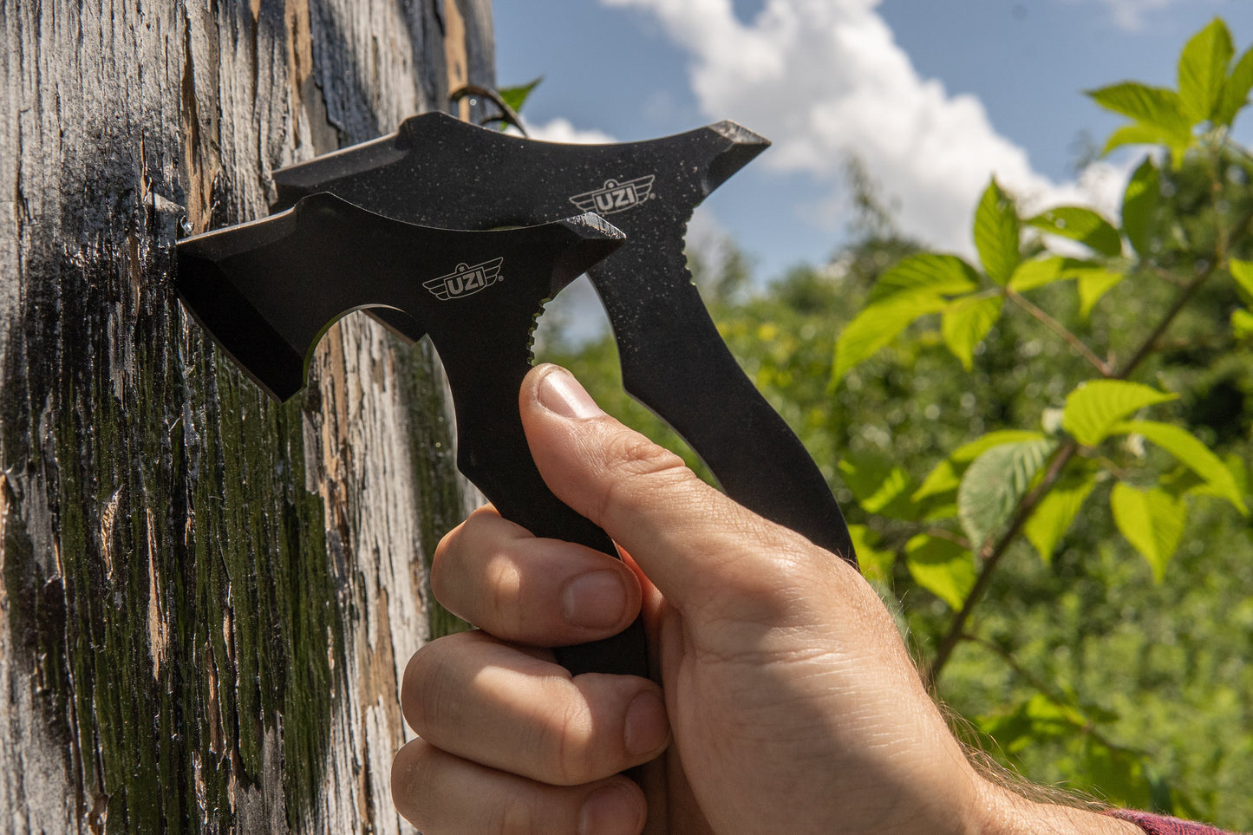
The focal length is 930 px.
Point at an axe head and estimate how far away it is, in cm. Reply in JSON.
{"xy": [534, 187], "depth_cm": 21.5}
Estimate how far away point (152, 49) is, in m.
0.18
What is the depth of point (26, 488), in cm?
15.0
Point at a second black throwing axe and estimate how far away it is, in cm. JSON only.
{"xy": [624, 278], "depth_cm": 22.0}
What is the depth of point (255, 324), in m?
0.19
